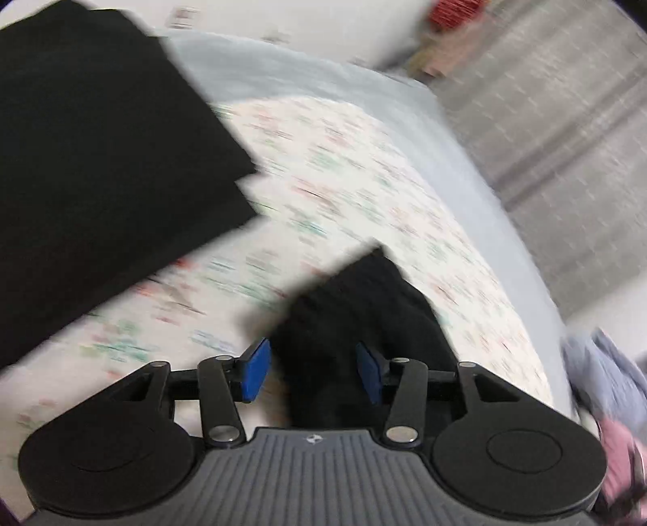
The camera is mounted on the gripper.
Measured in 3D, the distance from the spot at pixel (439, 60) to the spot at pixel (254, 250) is 2.292m.
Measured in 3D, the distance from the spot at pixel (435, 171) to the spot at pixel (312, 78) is 0.313m.
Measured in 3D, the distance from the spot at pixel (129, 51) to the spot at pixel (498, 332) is 0.570m.
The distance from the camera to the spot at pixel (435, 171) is 0.566m.
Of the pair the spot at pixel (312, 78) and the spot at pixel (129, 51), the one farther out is the spot at pixel (312, 78).
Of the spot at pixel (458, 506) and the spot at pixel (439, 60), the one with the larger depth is the spot at pixel (439, 60).
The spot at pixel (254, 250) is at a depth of 0.223m.
